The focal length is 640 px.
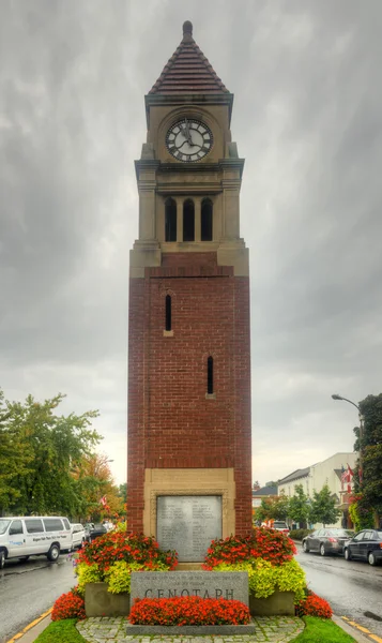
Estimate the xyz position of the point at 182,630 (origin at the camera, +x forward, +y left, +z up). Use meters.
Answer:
(11.44, 0.15, -5.54)

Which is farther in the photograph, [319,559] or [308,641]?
[319,559]

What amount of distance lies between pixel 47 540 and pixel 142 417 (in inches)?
645

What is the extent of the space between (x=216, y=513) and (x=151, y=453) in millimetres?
2205

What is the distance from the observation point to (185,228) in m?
19.4

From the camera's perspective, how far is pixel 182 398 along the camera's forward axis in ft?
54.7

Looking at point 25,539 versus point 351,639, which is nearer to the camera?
point 351,639

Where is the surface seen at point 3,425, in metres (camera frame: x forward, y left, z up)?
(34.12, 10.03, -5.59)

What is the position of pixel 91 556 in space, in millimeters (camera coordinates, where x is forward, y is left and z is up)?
(13969, 2182, -5149)

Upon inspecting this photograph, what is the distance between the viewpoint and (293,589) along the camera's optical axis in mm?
13273

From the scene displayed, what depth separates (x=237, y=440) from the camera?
53.7 ft

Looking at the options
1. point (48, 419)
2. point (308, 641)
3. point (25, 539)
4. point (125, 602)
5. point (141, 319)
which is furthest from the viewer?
point (48, 419)

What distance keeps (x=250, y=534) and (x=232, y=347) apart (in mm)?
4730

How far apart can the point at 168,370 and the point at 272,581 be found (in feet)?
19.4

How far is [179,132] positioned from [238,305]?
6.00m

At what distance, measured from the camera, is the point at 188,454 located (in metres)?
16.2

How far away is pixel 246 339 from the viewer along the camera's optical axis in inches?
671

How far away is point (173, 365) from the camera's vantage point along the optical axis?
1689 centimetres

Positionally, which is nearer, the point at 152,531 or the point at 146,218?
the point at 152,531

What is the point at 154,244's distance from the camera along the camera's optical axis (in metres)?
17.9

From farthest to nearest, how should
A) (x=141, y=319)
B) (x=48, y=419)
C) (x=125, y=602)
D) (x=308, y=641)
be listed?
(x=48, y=419)
(x=141, y=319)
(x=125, y=602)
(x=308, y=641)

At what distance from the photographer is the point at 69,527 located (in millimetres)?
32906

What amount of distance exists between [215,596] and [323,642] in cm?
262
